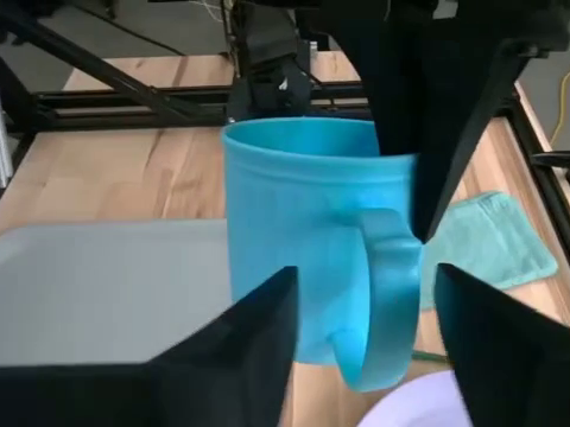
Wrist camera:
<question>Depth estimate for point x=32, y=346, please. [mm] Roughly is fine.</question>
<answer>Point x=32, y=346 sits 435 mm from the camera.</answer>
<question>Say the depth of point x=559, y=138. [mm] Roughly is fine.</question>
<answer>Point x=559, y=138 has a depth from the camera of 1626 mm.</answer>
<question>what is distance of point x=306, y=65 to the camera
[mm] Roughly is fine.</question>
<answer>The depth of point x=306, y=65 is 620 mm.</answer>
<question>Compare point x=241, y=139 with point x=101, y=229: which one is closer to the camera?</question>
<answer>Of point x=241, y=139 and point x=101, y=229, the shallower in depth is point x=241, y=139.</answer>
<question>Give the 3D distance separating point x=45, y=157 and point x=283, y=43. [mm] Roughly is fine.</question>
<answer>The Euclidean distance from point x=45, y=157 to point x=283, y=43 measures 392 mm.</answer>
